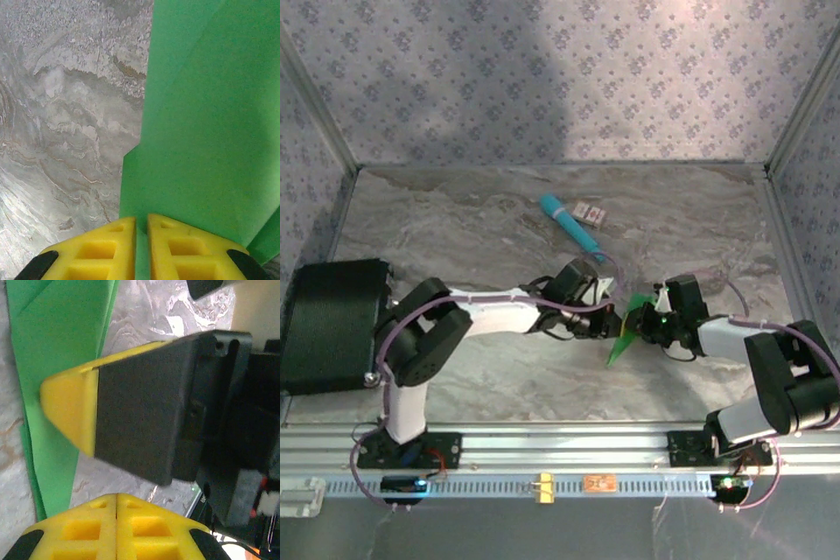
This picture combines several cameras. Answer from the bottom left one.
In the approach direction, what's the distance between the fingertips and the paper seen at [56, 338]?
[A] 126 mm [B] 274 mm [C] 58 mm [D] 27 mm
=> [C]
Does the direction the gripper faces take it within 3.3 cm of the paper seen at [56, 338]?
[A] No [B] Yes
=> [A]
